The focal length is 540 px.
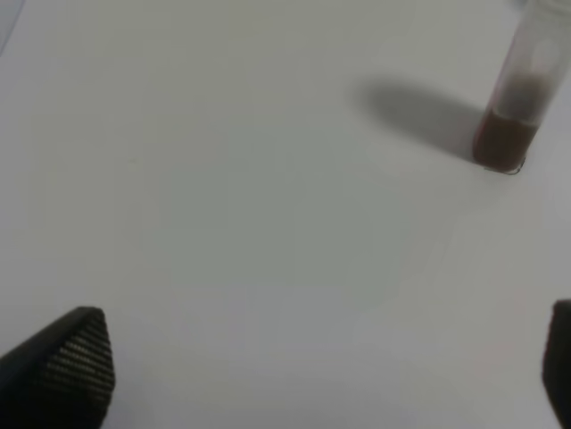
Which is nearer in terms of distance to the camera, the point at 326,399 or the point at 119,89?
the point at 326,399

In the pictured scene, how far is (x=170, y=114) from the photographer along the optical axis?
44.3 cm

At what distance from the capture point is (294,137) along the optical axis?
433 millimetres

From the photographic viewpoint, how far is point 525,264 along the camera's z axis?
0.368 meters

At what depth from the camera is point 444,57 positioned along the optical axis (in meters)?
0.498

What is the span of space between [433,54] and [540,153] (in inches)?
5.47

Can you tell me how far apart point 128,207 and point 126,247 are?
0.110ft

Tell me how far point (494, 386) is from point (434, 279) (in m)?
0.075

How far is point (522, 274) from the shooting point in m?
0.363

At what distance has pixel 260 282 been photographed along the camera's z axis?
354 mm

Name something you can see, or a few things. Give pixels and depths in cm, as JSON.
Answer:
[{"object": "bottle", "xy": [517, 106], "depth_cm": 37.2}]

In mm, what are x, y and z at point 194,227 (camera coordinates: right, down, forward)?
(-68, 7, 379)

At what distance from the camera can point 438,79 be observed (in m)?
0.481

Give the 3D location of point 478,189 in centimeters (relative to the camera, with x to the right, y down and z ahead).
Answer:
(14.0, -2.1, 40.6)

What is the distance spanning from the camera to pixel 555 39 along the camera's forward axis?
334 millimetres

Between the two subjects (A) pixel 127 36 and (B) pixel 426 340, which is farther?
(A) pixel 127 36

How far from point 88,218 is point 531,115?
314 mm
